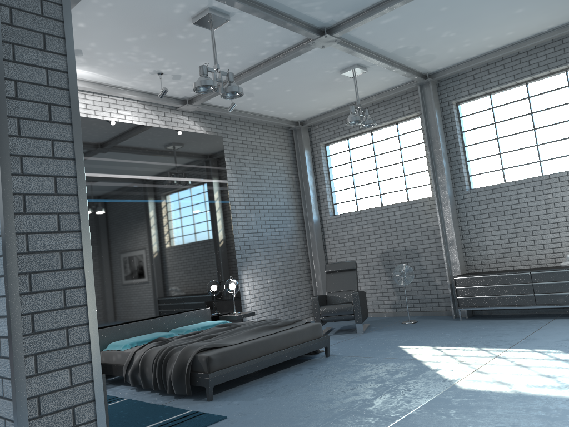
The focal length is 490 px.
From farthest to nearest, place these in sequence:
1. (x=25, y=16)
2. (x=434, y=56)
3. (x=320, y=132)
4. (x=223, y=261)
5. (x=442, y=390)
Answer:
(x=320, y=132)
(x=223, y=261)
(x=434, y=56)
(x=442, y=390)
(x=25, y=16)

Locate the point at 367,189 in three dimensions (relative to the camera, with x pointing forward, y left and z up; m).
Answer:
(9.50, -1.59, 0.47)

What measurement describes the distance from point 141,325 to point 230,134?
12.5ft

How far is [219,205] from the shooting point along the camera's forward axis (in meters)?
8.22

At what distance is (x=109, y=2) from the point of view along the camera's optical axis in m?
4.93

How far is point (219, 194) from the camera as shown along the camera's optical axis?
827cm

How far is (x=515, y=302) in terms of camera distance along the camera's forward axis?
703cm

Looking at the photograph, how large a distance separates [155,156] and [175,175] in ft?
1.45

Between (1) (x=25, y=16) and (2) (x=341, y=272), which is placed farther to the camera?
(2) (x=341, y=272)

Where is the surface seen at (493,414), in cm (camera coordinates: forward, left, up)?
(343, -146, -140)

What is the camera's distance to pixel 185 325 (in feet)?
23.6

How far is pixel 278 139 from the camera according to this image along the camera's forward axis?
32.3 feet

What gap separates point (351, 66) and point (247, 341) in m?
4.37

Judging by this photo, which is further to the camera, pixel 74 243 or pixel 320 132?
pixel 320 132

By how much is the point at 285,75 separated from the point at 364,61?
1.19 meters

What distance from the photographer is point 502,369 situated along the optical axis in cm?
455

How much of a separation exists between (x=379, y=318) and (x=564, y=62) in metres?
4.99

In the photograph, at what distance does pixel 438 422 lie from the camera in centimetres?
340

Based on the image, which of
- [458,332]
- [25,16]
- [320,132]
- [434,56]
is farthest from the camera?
[320,132]

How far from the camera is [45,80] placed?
1922 mm

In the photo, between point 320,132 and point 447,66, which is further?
point 320,132

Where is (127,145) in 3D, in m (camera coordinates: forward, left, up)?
(7.12, 2.27, 0.98)

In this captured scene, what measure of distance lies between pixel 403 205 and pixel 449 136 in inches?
56.3
